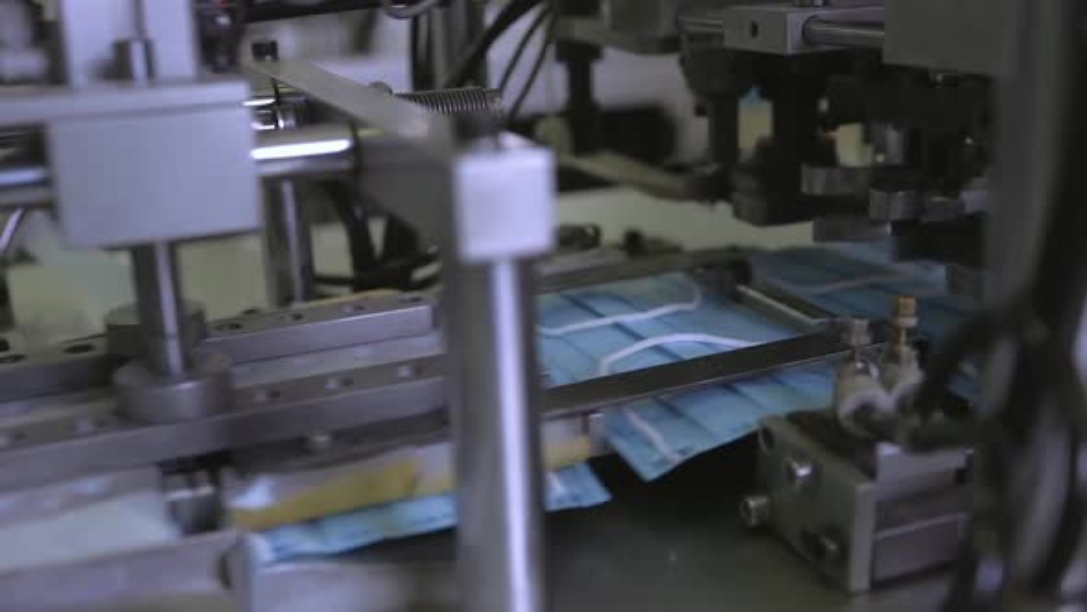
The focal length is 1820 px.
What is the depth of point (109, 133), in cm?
65.0
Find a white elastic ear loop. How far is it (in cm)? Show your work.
Location: (629, 316)
Edge pixels: (542, 334), (701, 299)
Span in pixels = √((701 − 542)² + (334 − 299)²) = 163 px
True span ≈ 8.4 cm
Distance = focal length × true span ÷ span in pixels = 1820 × 8.4 ÷ 163 = 93.8 cm
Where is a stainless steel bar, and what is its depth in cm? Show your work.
Location: (691, 373)
Edge pixels: (544, 410), (842, 343)
Span in pixels = √((842 − 544)² + (410 − 343)²) = 305 px
True span ≈ 13.7 cm
Distance = focal length × true span ÷ span in pixels = 1820 × 13.7 ÷ 305 = 81.8 cm
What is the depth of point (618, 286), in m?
0.980
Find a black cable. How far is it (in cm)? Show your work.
Location: (535, 72)
Edge pixels: (511, 122), (557, 19)
Span in pixels = √((557 − 511)² + (122 − 19)²) = 113 px
True span ≈ 7.5 cm
Distance = focal length × true span ÷ span in pixels = 1820 × 7.5 ÷ 113 = 120.8 cm
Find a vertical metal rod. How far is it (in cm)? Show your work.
Location: (161, 306)
Edge pixels: (151, 244), (170, 375)
Span in pixels = √((170 − 151)² + (375 − 244)²) = 132 px
True span ≈ 5.4 cm
Distance = focal length × true span ÷ span in pixels = 1820 × 5.4 ÷ 132 = 74.5 cm
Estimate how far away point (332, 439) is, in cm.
75.6
